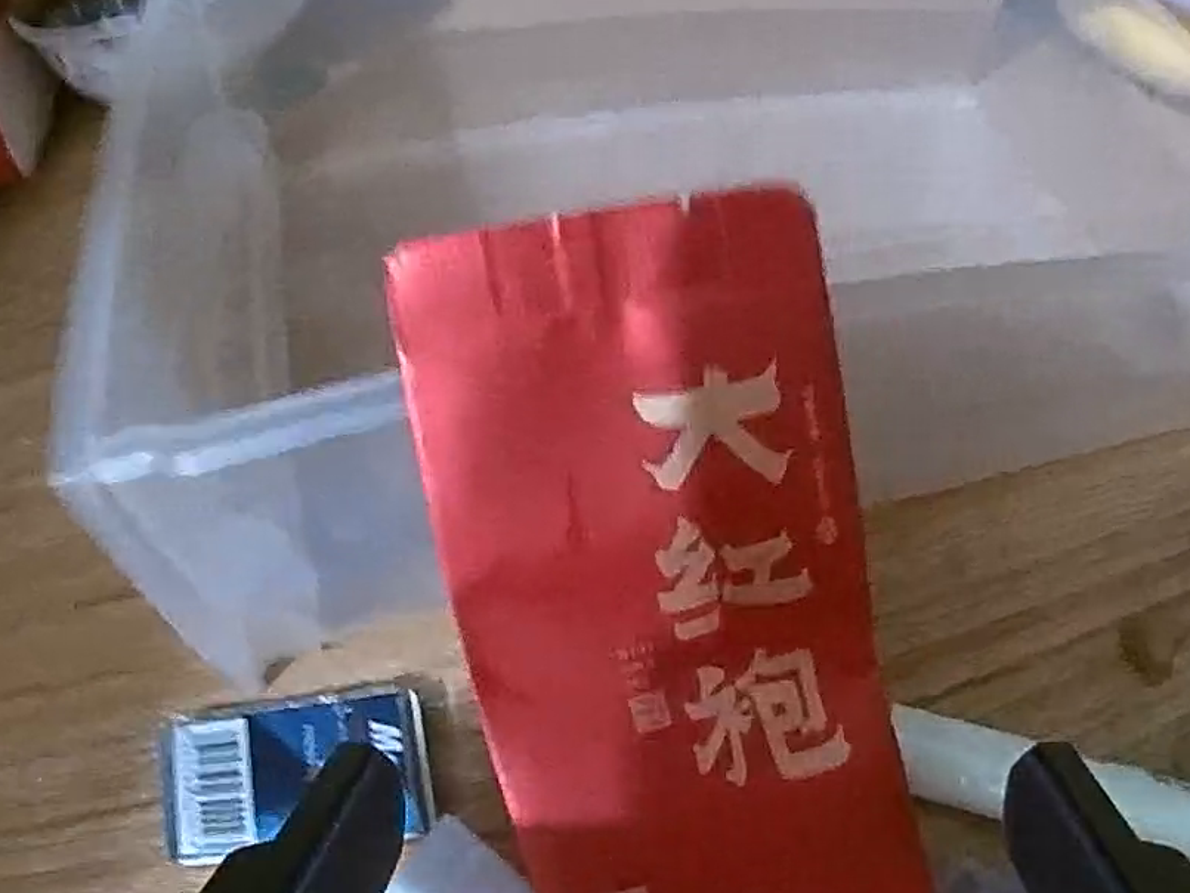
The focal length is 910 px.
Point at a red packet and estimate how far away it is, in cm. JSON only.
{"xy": [626, 389], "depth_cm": 10.9}
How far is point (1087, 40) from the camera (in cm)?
23.4
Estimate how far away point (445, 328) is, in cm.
10.2
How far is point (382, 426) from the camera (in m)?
0.11
